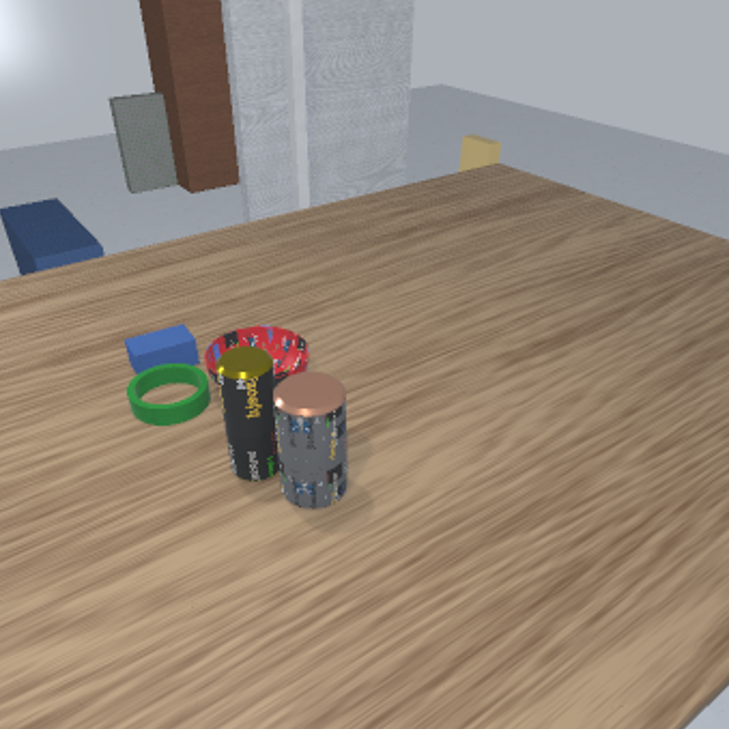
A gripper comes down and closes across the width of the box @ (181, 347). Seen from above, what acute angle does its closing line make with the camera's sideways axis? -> 57°
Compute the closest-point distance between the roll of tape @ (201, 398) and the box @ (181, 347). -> 14 mm
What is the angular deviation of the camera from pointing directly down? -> 57°
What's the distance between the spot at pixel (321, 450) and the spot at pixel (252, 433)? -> 78 mm
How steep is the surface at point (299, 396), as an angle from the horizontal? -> 1°
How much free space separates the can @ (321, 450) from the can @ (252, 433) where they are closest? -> 10 mm
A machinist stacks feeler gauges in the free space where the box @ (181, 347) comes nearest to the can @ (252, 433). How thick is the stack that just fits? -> 192 mm
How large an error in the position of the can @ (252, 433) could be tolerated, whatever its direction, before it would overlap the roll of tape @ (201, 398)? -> 91 mm
